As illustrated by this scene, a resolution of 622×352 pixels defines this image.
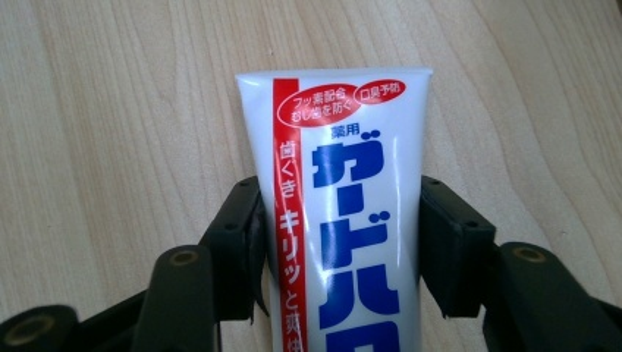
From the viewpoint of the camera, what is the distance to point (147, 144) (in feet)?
0.37

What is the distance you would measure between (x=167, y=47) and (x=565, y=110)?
0.477ft

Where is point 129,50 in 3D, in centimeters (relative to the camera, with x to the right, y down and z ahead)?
(-6.6, -4.6, 11.5)

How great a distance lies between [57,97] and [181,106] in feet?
0.15

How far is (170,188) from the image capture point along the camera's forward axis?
0.11 metres

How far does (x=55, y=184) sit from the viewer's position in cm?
11.2

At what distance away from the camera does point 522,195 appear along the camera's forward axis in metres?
0.11

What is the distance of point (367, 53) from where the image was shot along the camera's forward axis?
115 millimetres

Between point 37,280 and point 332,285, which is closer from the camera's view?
point 332,285

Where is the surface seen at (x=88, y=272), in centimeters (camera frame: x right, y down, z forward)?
(-7.7, 3.4, 11.1)

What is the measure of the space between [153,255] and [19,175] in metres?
0.06

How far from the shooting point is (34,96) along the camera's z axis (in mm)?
114

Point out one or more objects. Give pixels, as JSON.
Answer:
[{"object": "white toothpaste tube", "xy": [345, 182]}]

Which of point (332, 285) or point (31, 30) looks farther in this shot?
point (31, 30)

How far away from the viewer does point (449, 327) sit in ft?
0.35

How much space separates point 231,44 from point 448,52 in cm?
7.9

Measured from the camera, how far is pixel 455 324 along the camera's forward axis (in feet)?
0.35
